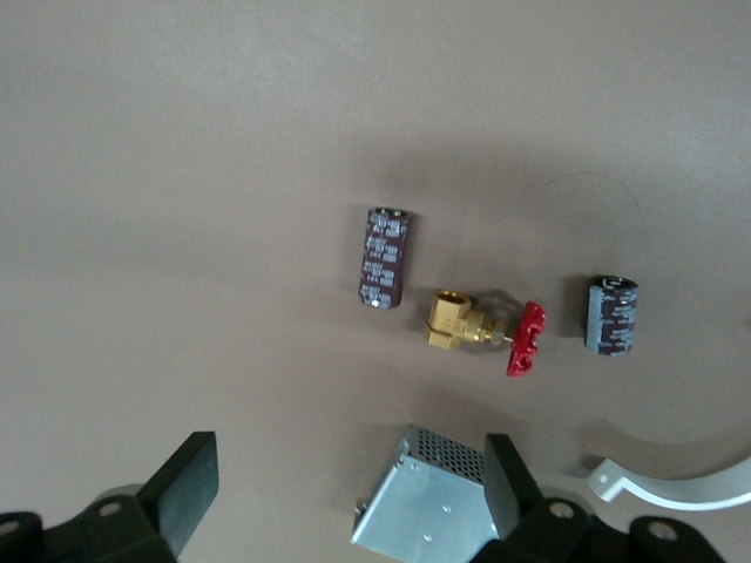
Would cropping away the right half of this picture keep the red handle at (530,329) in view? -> No.
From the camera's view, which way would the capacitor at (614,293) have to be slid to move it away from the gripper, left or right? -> Right.
